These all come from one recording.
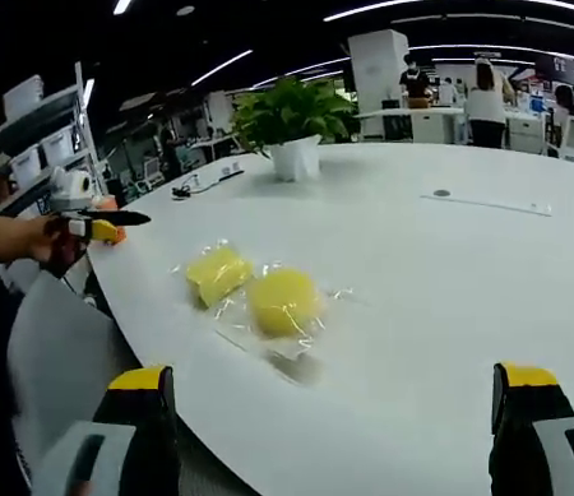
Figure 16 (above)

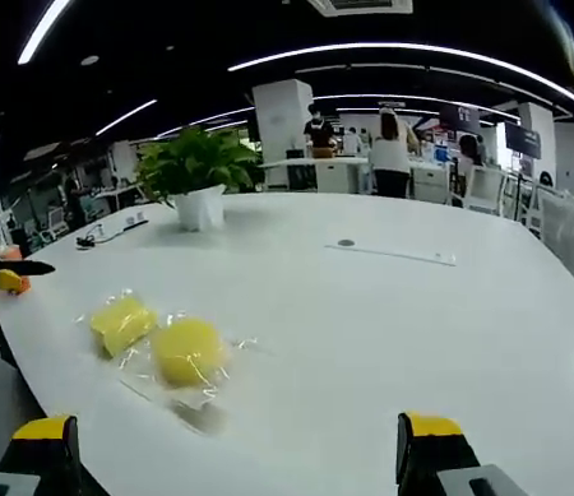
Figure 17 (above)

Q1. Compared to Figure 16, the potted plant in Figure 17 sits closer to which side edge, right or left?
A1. left

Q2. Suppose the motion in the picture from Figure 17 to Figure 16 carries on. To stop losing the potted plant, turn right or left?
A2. right

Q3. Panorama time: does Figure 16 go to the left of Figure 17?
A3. yes

